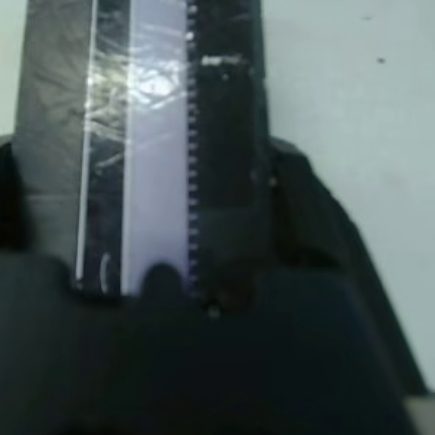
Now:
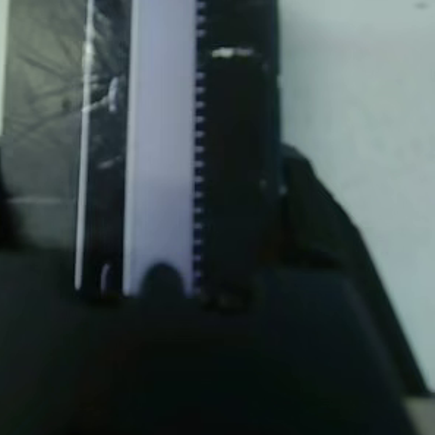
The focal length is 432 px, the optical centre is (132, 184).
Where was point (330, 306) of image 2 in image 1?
on the gripper
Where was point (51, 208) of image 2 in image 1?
moved
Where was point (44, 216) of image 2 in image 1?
moved
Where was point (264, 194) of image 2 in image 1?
moved
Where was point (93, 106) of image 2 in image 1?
moved
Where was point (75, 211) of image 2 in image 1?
moved
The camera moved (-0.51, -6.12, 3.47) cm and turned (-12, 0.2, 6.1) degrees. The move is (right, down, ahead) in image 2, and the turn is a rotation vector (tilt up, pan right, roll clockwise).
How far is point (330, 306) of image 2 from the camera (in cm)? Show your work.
Match in image 1: it moves with the camera, so can't triangulate
Depth by eye ≈ 5.5 cm
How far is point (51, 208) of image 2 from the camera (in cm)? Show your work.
Match in image 1: it moved, so can't triangulate
Depth by eye ≈ 8.4 cm
